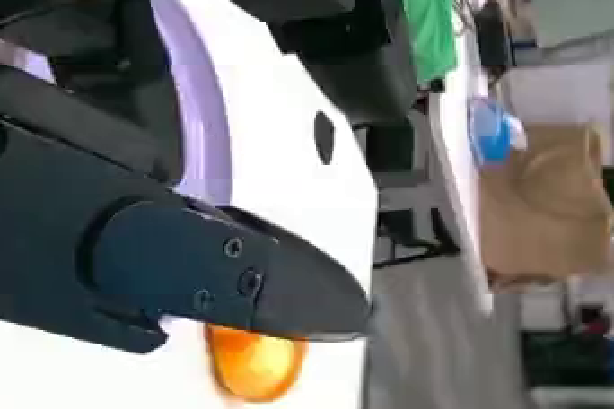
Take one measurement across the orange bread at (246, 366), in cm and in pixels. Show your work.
Real size ≈ 6.4 cm
Endpoints: (209, 360), (301, 376)
Apparent size = sqrt((301 - 209)^2 + (376 - 360)^2) = 93 px
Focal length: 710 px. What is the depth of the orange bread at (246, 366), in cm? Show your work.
Distance = focal length * real size / apparent size = 710 * 6.4 / 93 = 48.9 cm
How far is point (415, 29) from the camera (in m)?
0.91
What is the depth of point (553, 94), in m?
5.56
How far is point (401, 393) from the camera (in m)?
2.90
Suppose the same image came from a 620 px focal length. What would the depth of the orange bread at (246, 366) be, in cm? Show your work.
Distance = focal length * real size / apparent size = 620 * 6.4 / 93 = 42.7 cm
